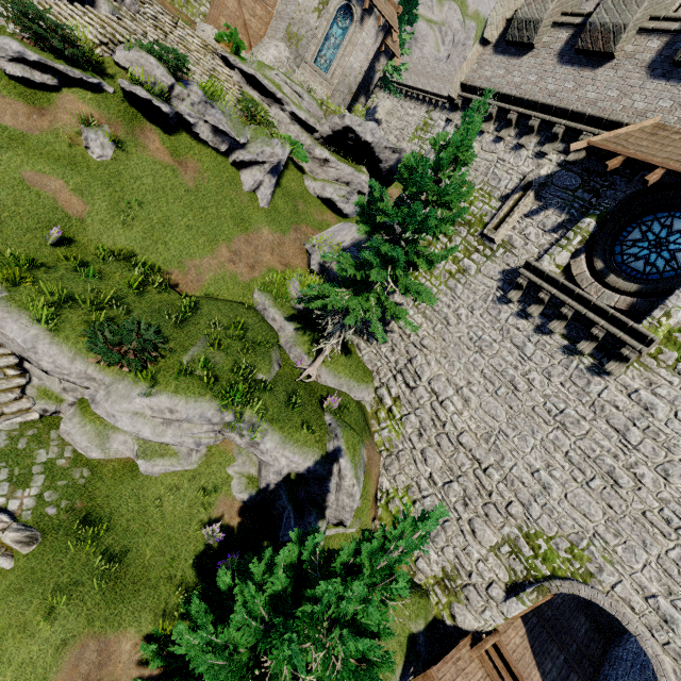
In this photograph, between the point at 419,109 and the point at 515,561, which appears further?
the point at 419,109

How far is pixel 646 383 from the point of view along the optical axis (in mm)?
9023

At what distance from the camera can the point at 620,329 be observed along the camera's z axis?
9.23 m

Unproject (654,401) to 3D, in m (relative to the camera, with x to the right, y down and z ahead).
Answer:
(8.17, 1.59, 8.85)

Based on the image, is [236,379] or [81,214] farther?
[81,214]

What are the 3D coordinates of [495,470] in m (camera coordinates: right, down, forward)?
(5.19, 4.37, 11.41)

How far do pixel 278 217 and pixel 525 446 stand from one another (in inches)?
630

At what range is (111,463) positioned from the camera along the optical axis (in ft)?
32.6

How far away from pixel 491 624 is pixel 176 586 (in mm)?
9425

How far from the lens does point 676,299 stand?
28.6ft

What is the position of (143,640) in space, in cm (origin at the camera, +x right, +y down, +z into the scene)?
(-460, 698, 793)

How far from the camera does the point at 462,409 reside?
1248 cm

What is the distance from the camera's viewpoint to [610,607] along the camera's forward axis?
8.78 meters

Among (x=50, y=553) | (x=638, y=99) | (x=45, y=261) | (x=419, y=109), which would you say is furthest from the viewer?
(x=419, y=109)

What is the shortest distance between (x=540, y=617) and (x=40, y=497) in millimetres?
16263

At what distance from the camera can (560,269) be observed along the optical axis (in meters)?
11.2

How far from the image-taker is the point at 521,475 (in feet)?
35.5

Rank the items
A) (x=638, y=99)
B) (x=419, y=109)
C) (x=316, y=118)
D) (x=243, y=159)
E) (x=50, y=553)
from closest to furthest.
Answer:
(x=50, y=553) → (x=638, y=99) → (x=243, y=159) → (x=316, y=118) → (x=419, y=109)

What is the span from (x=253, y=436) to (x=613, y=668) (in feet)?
50.0

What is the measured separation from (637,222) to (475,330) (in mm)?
5638

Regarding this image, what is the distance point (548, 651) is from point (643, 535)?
5.99m

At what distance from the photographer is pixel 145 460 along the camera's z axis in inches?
383

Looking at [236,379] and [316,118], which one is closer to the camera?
[236,379]
